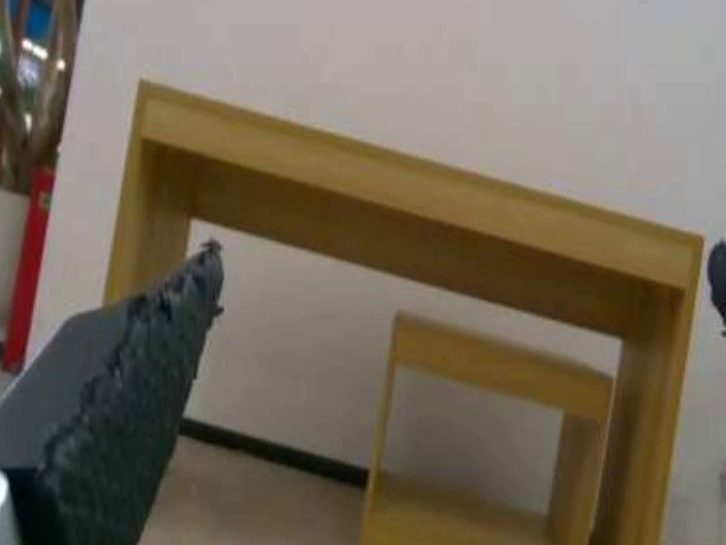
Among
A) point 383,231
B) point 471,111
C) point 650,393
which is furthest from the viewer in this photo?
point 471,111

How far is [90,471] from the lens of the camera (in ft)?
0.272

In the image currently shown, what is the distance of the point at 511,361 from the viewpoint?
1500mm

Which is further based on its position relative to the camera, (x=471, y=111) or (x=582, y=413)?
(x=471, y=111)

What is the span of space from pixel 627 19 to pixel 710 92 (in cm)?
33.7

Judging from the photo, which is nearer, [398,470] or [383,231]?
[383,231]

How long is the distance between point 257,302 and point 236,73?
58.0 centimetres

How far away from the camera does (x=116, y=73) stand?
6.860 feet

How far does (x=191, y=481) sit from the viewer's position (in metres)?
1.740

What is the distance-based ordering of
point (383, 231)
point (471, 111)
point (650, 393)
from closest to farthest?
point (650, 393), point (383, 231), point (471, 111)

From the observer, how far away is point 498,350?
1.510m

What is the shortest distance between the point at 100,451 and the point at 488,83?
2.018 m

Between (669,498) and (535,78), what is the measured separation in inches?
45.38

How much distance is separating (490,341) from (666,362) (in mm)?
437

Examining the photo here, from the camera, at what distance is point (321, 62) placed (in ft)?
6.675

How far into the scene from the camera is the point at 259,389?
205.4 cm

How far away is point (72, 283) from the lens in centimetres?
209.2

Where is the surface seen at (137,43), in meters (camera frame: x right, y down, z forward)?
(-0.752, -0.576, 2.086)

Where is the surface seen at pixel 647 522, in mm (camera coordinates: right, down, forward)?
(664, 438, 1337)

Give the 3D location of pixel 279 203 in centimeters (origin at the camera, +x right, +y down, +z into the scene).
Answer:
(-23.2, -14.6, 172.4)

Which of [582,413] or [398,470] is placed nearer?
[582,413]

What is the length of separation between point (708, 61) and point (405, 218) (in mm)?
1158

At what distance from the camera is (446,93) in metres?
1.999
